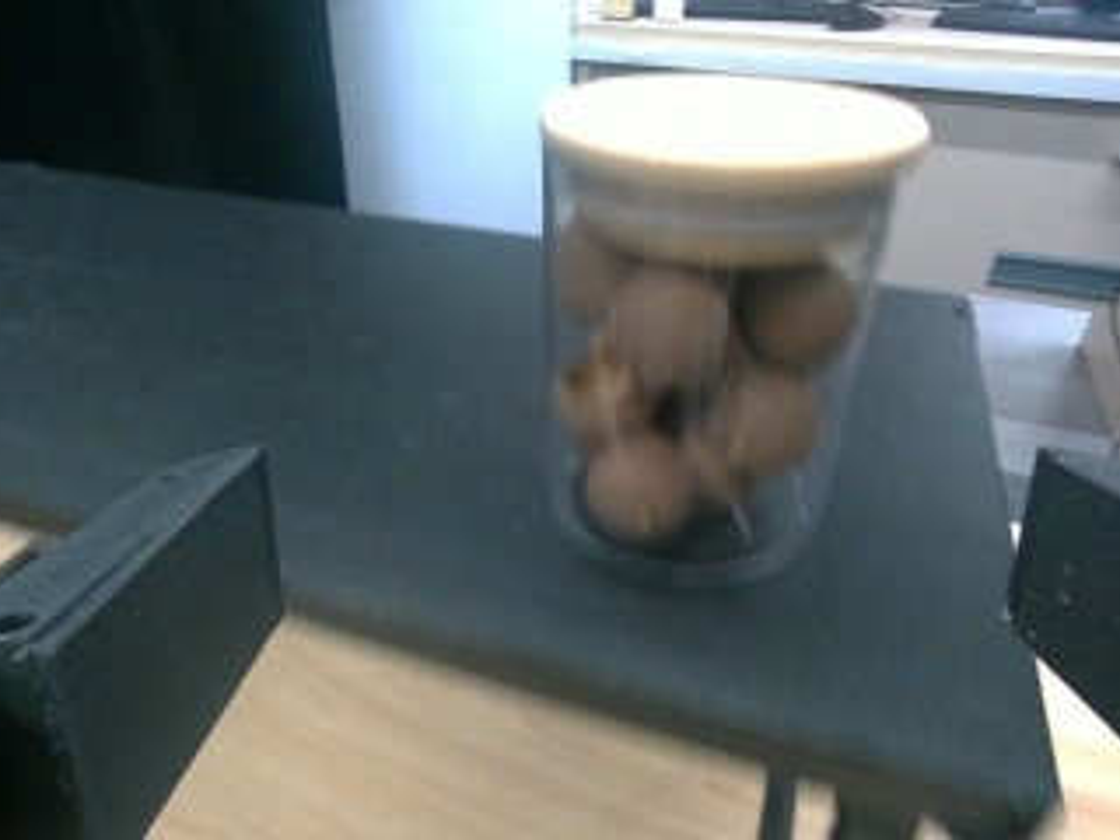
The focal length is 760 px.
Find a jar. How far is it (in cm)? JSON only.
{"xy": [719, 173], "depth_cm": 12.0}
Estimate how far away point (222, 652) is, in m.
0.078
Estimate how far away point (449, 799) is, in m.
0.326
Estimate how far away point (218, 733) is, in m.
0.349
